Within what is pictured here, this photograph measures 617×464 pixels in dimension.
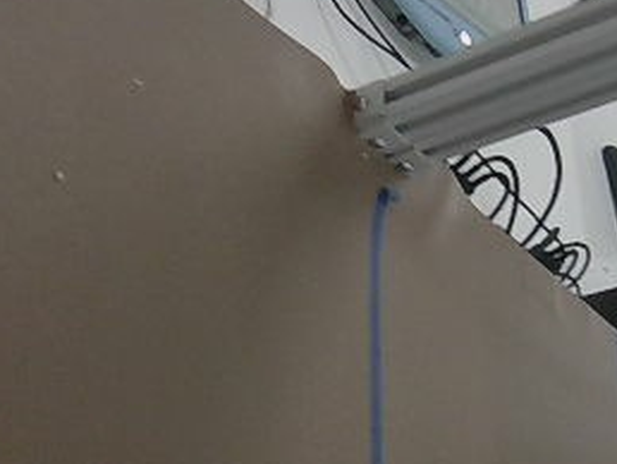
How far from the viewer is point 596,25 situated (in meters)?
0.617

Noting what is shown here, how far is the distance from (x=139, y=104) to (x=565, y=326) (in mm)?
444

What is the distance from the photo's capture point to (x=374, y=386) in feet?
2.025

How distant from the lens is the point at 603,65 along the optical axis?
62.7cm

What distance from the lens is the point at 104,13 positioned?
1.752 feet

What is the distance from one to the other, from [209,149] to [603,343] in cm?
46.9

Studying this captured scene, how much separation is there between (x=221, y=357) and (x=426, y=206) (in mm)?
251

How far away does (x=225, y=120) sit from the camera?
0.586m

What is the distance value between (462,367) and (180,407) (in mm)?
262

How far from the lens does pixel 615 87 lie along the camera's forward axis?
0.632 m

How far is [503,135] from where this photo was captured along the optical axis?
2.245 ft

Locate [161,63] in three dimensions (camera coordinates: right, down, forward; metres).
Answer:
(-0.071, -0.082, 0.557)

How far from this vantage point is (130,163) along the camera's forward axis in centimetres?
51.6

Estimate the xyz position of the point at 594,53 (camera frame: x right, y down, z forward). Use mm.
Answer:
(162, -101, 624)

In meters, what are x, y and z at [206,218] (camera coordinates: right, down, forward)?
(-0.049, -0.006, 0.548)

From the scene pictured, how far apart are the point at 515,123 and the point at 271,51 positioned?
15.5 cm

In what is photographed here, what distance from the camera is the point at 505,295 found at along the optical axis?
78.5cm
